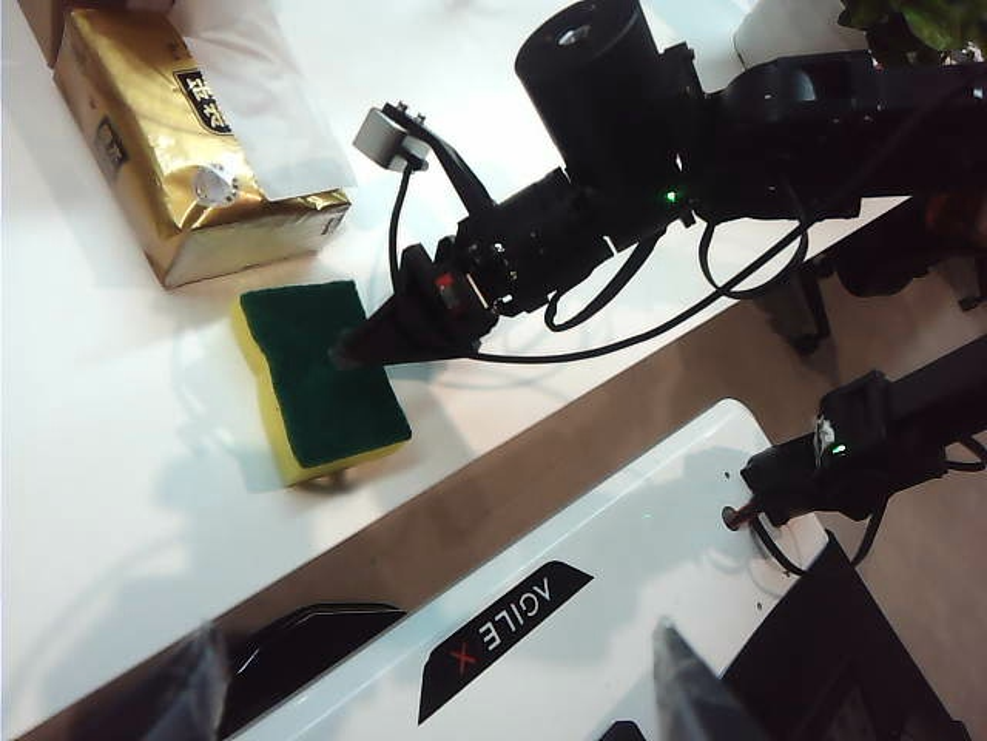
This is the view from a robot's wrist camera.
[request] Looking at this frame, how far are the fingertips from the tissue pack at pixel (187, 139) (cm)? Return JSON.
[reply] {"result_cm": 34.0}
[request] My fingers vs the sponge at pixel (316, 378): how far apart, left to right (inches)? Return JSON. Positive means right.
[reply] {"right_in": -3.8}
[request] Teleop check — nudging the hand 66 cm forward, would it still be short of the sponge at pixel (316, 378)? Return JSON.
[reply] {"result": false}
